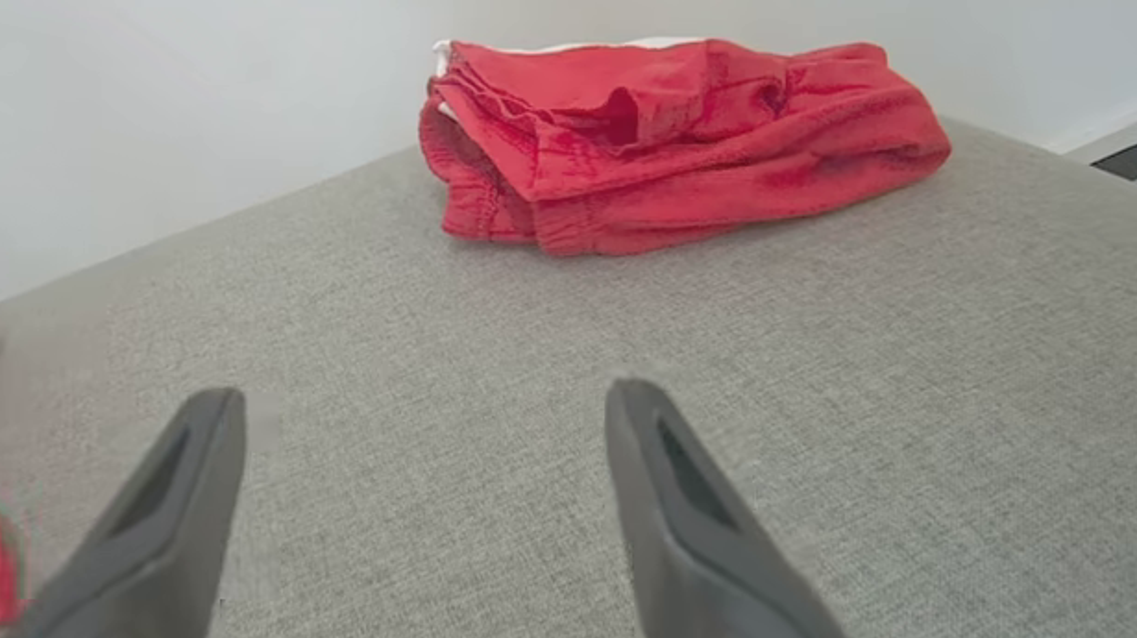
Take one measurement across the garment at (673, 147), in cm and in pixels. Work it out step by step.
Actual size ≈ 18.8 cm
Endpoints: (424, 149), (947, 145)
Size in pixels = √((947 - 424)² + (149 - 145)²) = 523 px
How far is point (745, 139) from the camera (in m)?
0.288
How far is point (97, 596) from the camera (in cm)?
7.6
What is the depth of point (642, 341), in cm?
26.6
